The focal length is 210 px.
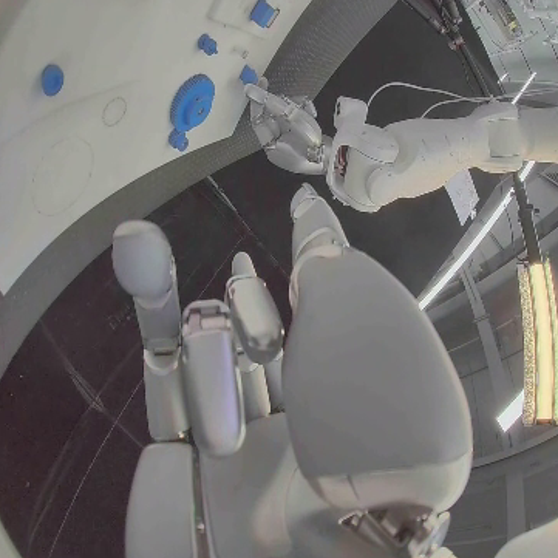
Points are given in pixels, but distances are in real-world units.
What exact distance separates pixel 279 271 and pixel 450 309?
102.77 inches

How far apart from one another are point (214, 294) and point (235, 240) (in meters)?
0.28

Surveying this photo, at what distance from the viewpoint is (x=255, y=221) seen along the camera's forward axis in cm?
109.2

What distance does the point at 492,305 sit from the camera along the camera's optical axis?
1792 millimetres

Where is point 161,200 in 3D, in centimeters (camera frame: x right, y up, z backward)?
(-20.7, 11.0, -32.7)

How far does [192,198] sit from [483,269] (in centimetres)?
359.6

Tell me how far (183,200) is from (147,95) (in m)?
0.84

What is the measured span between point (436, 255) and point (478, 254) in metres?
2.20

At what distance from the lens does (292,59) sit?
324 mm

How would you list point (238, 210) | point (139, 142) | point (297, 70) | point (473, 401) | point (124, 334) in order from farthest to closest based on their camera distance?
point (473, 401) > point (238, 210) > point (124, 334) > point (297, 70) > point (139, 142)

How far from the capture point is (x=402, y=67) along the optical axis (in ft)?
2.01

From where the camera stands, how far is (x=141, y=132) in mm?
181

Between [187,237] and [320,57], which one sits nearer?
[320,57]

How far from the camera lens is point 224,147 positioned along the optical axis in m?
0.41

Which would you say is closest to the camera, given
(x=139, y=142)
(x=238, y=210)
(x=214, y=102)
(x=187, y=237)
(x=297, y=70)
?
(x=139, y=142)

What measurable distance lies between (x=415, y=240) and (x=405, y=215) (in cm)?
13.6

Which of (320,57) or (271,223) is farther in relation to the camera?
(271,223)

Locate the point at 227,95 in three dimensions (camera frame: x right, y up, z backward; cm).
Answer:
(-8.3, 22.2, -26.8)

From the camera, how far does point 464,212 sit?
0.88 metres

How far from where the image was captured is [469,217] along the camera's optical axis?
2.926 feet

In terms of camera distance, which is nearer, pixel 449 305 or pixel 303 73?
pixel 303 73

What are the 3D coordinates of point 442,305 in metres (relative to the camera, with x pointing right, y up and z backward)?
(2.287, -0.287, -2.329)

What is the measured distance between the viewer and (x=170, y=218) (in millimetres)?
844
